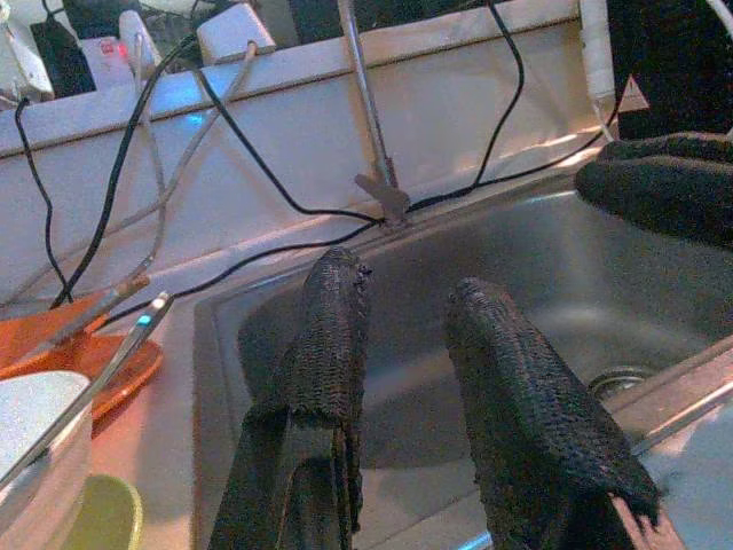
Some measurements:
what depth is the spot at (273,189) at
Report lengths in cm. Tell me briefly.
=> 56.6 cm from the camera.
What's the distance from my viewpoint to the spot at (406,496)? Report lengths in cm. Answer in a sentence.
=> Its depth is about 17.7 cm.
Depth-wise, the spot at (217,108) or the spot at (211,199): which comes first? Answer in a sentence.
=> That would be the spot at (217,108).
I'm wondering how far the spot at (217,108) is from the spot at (144,426). Report lengths in cm. Tell me briefly.
=> Close to 30.9 cm.
I need the actual distance from the spot at (273,189) to the spot at (402,166), not the on-screen one. Report lengths in cm. Tell me briefly.
=> approx 18.0 cm
Please determine how far apart the spot at (406,496) and the spot at (268,421) are. Report lengths in cm. Tell me briefly.
=> ~13.2 cm
Depth ordering question: the spot at (402,166) in front of the spot at (268,421) relative to the camera?
=> no
